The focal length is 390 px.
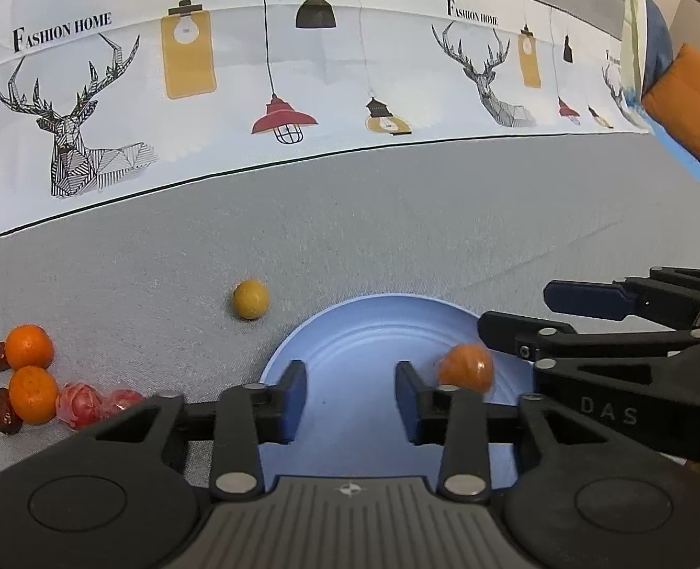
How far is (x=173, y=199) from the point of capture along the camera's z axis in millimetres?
338

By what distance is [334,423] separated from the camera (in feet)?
0.766

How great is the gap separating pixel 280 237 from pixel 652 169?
0.827 metres

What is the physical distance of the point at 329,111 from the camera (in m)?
0.457

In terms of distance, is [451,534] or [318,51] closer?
[451,534]

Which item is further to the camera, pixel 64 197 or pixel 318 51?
pixel 318 51

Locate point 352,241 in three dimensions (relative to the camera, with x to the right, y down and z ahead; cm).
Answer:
(0.2, -3.8, 34.2)

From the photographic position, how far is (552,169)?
20.05 inches

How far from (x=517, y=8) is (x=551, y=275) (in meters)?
0.567

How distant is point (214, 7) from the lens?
0.359 m

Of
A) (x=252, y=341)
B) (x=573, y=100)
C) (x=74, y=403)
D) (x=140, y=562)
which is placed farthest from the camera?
(x=573, y=100)

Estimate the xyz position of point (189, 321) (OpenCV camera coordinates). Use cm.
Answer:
(-11.7, 2.7, 26.5)

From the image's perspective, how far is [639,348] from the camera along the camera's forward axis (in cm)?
10.8

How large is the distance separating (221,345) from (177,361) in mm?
33

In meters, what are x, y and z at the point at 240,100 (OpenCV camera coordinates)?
(-0.131, -0.218, 0.411)

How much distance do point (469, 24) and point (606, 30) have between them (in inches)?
22.27

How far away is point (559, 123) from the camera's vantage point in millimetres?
640

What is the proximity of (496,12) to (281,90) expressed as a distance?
1.465 feet

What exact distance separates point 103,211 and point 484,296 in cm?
36.4

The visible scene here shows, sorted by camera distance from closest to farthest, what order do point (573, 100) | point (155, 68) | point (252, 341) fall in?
point (252, 341) → point (155, 68) → point (573, 100)

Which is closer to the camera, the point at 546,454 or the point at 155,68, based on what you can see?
the point at 546,454

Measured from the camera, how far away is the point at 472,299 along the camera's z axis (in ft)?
1.060

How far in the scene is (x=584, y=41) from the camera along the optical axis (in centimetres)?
67.5
